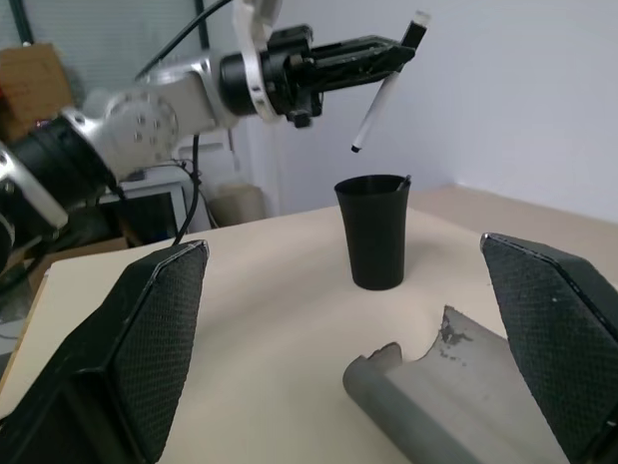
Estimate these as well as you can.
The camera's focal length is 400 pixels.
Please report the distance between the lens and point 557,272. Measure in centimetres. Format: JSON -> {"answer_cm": 7.2}
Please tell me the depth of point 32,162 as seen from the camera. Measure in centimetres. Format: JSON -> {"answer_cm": 24.2}
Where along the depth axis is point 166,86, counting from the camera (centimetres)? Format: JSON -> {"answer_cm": 27.8}
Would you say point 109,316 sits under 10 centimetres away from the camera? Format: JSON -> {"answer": true}
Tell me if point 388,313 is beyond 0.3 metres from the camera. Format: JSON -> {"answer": true}
